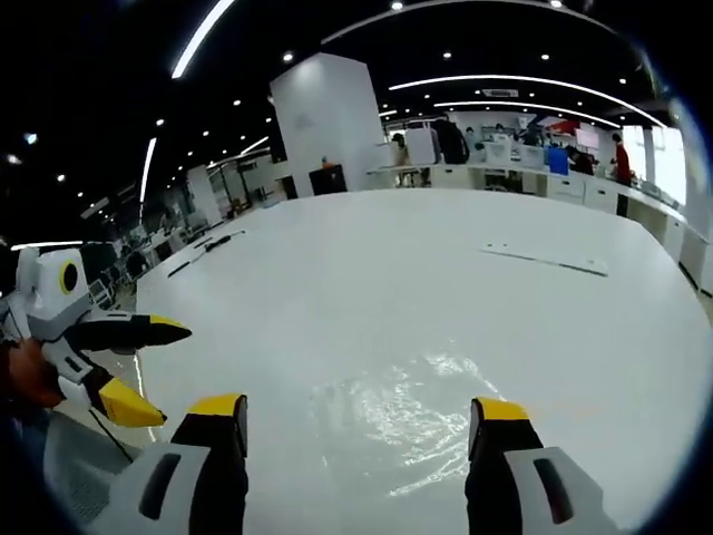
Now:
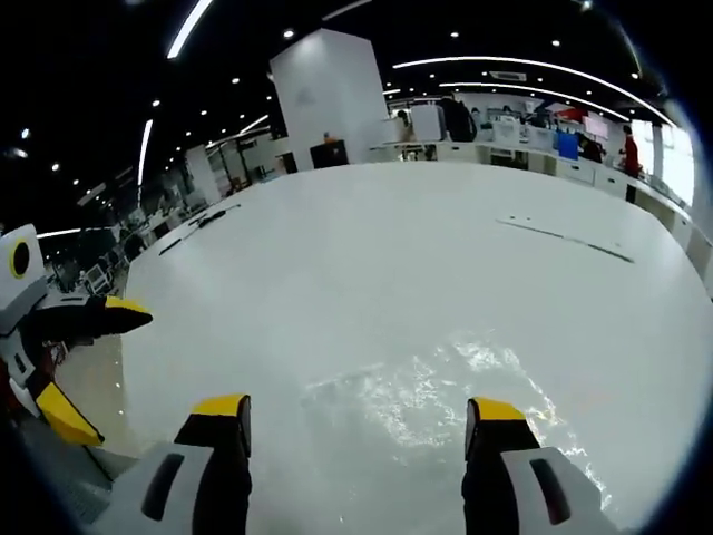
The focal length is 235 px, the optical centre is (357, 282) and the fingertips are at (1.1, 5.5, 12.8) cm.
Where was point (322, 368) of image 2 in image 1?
[323, 374]
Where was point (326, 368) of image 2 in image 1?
[327, 374]
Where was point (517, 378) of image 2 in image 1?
[475, 382]
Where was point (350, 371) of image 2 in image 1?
[347, 377]
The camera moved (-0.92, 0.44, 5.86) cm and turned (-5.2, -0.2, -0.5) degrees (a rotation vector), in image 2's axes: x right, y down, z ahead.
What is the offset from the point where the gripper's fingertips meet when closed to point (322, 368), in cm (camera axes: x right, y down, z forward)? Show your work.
Same point in image 1: (323, 374)
Lens distortion: too large to triangulate
Depth ≈ 18.8 cm
Right of the camera ≈ -3.0 cm
Down from the camera ≈ 7.3 cm
Offset = (right, down, depth) - fingertips = (-3.0, 7.3, 18.8) - (1.1, 5.5, 12.8) = (-4.1, 1.8, 6.0) cm
Is that point where the fingertips would close? no
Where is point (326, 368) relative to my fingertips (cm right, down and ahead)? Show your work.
Same point in image 1: (327, 374)
Lens distortion: too large to triangulate
Depth ≈ 18.7 cm
Right of the camera ≈ -2.6 cm
Down from the camera ≈ 7.2 cm
Offset = (right, down, depth) - fingertips = (-2.6, 7.2, 18.7) - (1.1, 5.5, 12.8) = (-3.7, 1.7, 5.9) cm
Is that point where the fingertips would close? no
